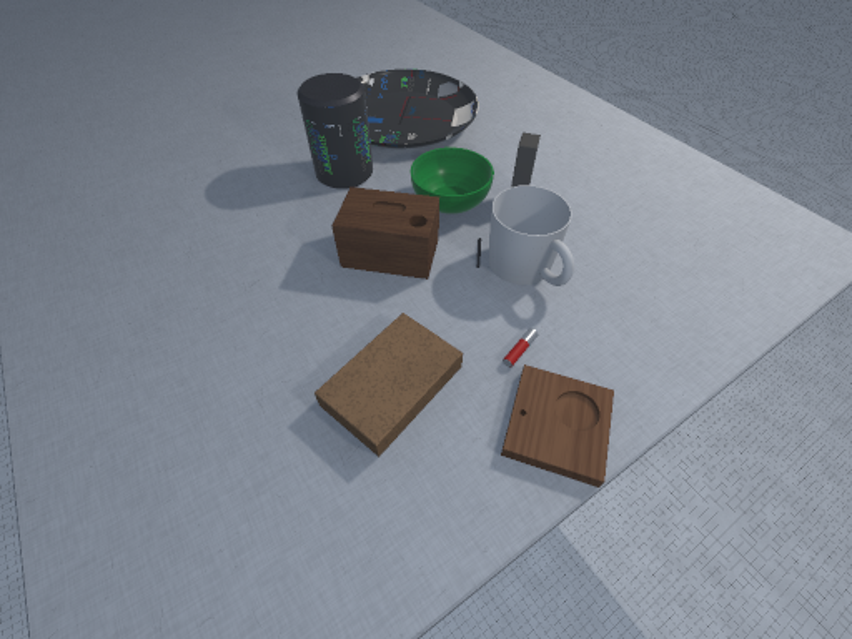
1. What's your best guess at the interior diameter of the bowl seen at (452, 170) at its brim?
9.0 cm
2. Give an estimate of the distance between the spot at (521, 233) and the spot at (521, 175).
13.0 cm
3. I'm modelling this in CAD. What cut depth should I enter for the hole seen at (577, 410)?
0.5 cm
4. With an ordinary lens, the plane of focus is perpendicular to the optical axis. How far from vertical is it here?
52 degrees
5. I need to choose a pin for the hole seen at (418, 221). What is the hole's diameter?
1.8 cm
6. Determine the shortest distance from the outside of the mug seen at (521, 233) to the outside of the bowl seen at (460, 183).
3.9 cm
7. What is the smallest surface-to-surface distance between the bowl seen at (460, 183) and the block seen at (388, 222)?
1.9 cm
